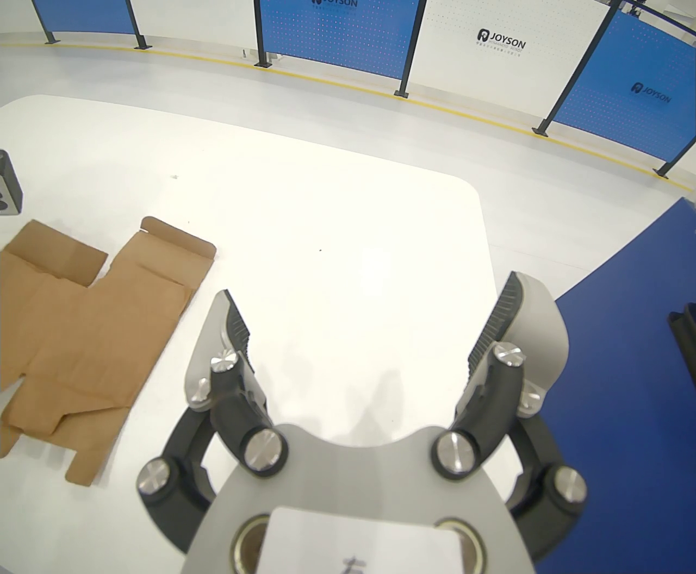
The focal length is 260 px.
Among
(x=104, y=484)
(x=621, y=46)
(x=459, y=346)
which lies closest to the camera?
(x=104, y=484)

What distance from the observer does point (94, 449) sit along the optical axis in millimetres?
171

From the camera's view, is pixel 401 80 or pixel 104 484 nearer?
pixel 104 484

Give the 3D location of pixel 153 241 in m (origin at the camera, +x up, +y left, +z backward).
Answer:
(0.038, 0.241, -0.290)

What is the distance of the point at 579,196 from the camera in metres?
2.030

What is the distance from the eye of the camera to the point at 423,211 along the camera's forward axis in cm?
41.0

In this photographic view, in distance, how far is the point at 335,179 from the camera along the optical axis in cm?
42.7

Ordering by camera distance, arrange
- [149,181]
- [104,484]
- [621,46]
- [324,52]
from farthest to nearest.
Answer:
[324,52] → [621,46] → [149,181] → [104,484]

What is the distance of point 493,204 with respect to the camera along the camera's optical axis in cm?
178.2

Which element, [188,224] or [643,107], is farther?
[643,107]

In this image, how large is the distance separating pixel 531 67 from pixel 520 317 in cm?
319.1

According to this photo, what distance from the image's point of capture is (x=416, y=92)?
104.31 inches

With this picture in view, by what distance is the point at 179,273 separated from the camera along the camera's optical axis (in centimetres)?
27.5

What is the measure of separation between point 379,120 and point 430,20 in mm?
949

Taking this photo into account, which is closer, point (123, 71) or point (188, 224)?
point (188, 224)

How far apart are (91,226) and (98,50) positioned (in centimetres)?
446.3

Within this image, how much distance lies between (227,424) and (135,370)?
222 mm

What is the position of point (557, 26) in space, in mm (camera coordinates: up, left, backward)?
(2006, -1599, -1943)

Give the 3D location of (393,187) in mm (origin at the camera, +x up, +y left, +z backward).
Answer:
(144, -60, -437)

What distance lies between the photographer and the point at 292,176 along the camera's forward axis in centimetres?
41.5

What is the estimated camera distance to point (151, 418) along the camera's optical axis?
0.194 meters

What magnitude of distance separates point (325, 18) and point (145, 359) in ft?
10.547

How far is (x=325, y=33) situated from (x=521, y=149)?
85.37 inches
